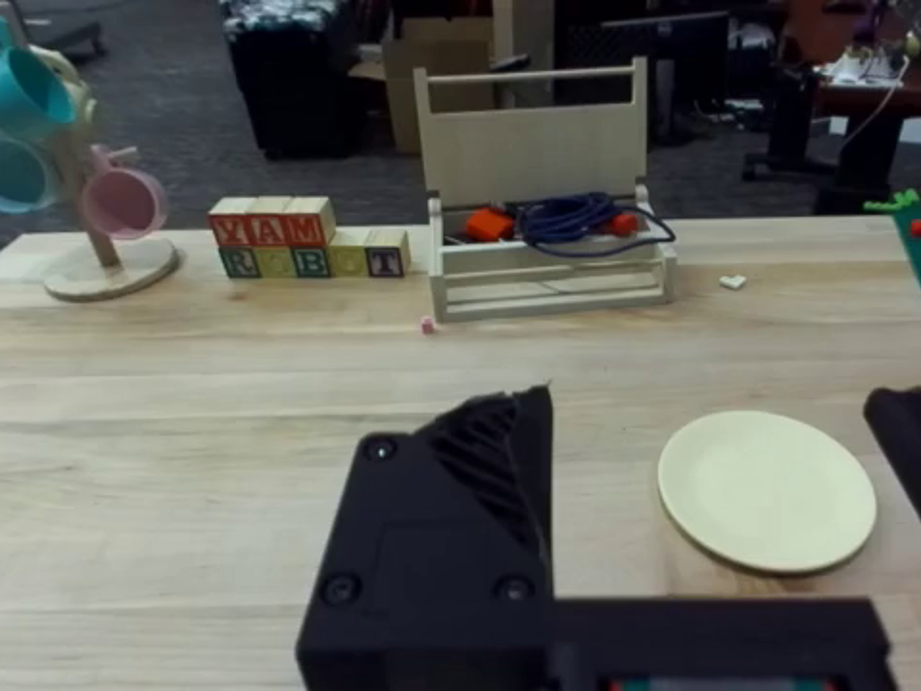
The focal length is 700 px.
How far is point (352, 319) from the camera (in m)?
0.536
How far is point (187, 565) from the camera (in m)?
0.356
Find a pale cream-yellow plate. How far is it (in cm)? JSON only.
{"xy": [770, 500], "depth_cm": 38.0}
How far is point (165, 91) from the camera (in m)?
4.118
